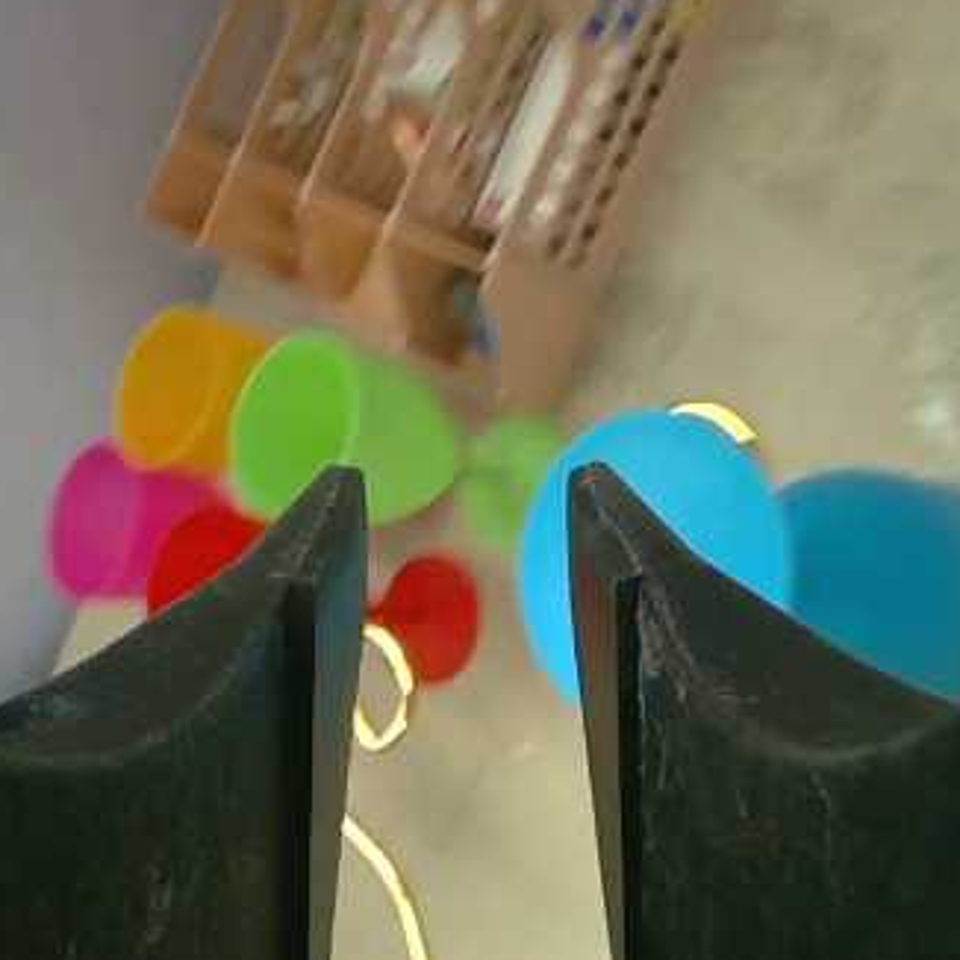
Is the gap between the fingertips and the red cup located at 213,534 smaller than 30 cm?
no
